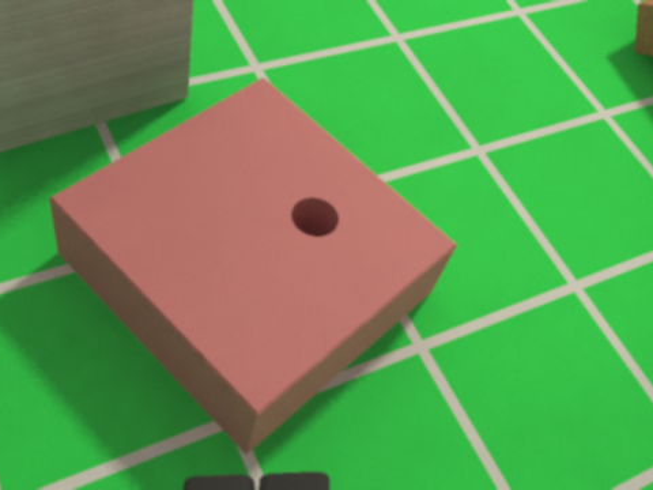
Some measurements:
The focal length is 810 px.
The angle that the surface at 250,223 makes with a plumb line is 90°.
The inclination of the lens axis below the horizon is 54°.
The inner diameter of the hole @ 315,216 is 11 millimetres.
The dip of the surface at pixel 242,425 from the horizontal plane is 90°.
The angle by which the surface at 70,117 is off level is 90°.
